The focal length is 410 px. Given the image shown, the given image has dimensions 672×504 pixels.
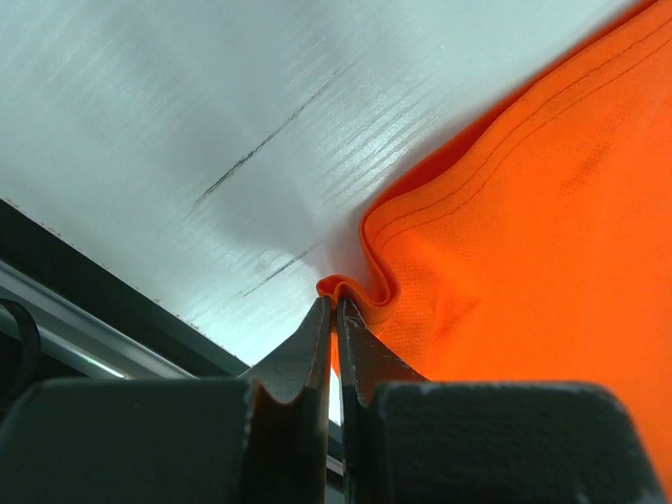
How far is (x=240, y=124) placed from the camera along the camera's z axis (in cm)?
12.4

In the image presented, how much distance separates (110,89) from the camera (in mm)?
114

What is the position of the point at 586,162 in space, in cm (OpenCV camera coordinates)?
(9.3, -3.6, 14.6)

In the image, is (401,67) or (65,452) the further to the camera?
(401,67)

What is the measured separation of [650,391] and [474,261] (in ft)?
0.530

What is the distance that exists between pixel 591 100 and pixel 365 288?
103 mm

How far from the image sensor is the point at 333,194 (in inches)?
5.57

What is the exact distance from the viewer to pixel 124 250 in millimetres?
143

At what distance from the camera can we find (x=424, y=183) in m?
0.143

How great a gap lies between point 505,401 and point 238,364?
168 millimetres

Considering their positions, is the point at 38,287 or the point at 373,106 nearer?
the point at 373,106

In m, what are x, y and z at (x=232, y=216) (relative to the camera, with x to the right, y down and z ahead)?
(-0.034, -0.015, 0.141)

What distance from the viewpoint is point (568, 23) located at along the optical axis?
119 millimetres

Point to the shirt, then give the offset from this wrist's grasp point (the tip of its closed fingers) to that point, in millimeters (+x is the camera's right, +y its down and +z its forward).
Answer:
(525, 210), offset (76, -36, 5)

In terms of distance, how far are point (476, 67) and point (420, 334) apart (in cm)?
10.0

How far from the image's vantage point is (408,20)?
0.113m

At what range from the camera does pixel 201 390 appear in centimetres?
3.2

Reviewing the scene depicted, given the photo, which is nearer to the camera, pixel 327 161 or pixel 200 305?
pixel 327 161
